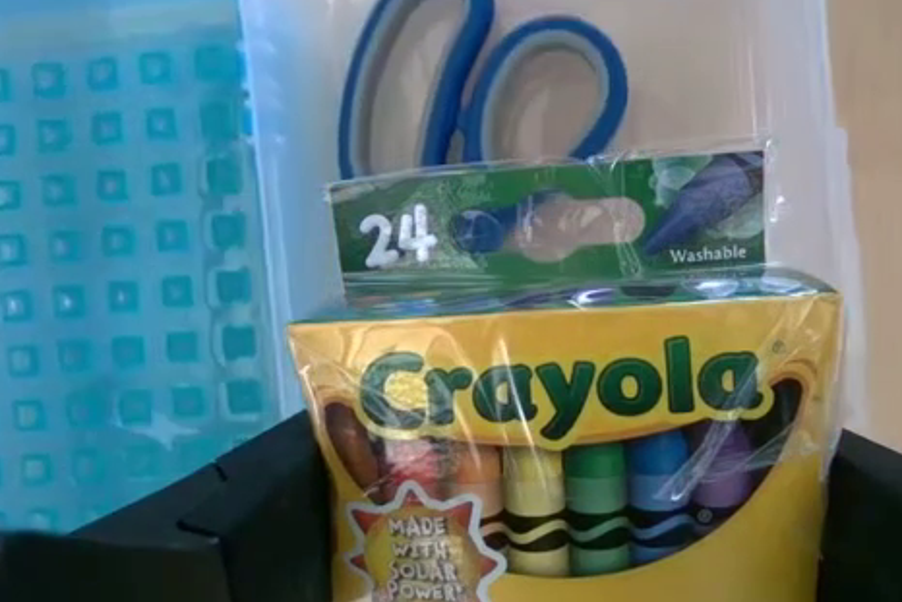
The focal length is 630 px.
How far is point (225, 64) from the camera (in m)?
0.183
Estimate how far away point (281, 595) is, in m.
0.069
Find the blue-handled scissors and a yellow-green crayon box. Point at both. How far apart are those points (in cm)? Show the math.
Blue-handled scissors: at (544, 33), depth ~ 16.6 cm
Yellow-green crayon box: at (535, 546), depth ~ 8.0 cm
Gap across the image ~ 10.5 cm
Depth gap = 16.6 - 8.0 = 8.6 cm
Straight-line distance = sqrt(gap across the image**2 + depth gap**2) = sqrt(10.5**2 + 8.6**2) = 13.6 cm
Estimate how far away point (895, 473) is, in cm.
7.4
